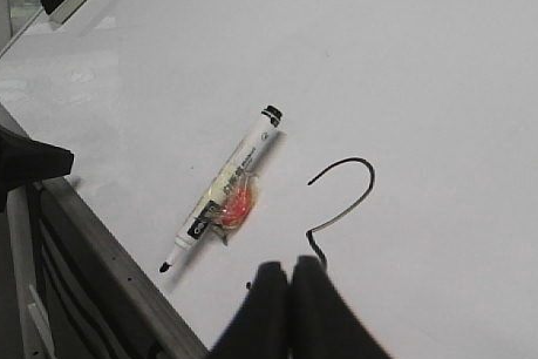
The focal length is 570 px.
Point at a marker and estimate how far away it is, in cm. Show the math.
Position in the image: (254, 143)
Edges: (163, 271), (278, 110)
Apparent size = √((278 - 163)² + (271 - 110)²) = 198 px
True size ≈ 13.7 cm
Distance = focal length × true size / apparent size = 570 × 13.7 / 198 = 39.4 cm
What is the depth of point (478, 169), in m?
0.32
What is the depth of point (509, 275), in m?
0.28
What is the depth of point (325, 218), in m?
0.36
